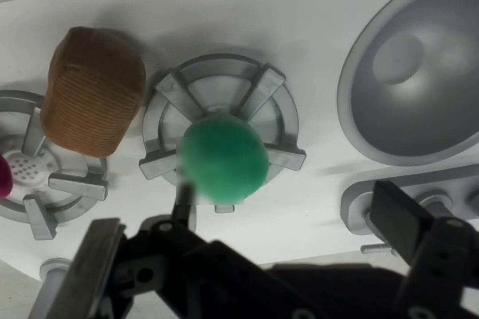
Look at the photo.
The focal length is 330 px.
**Question:** Would the green sponge go between two walls 100 millimetres apart? True or false?
**Answer:** True

**Question:** Of the burner and the sink, which sits deeper in the scene?
**Answer:** The sink

**Question:** Estimate the distance between the camera and the brown toy. [millimetres] A rough figure will do. Say it as you would aloud.
**Answer:** One hundred ninety-three millimetres

